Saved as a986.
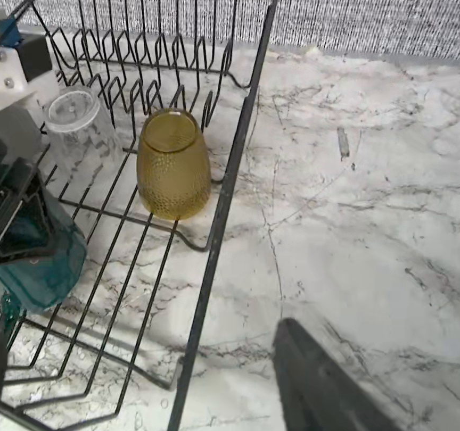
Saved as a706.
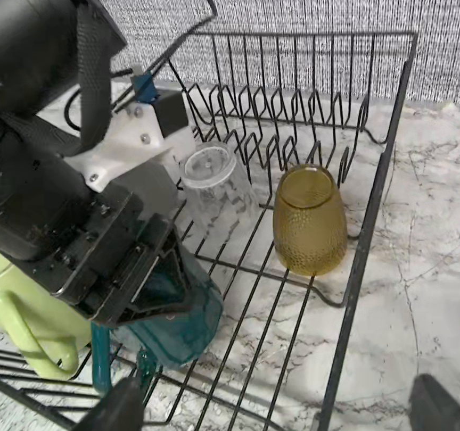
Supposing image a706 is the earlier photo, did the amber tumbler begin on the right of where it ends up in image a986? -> yes
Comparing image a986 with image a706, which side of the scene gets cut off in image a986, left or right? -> left
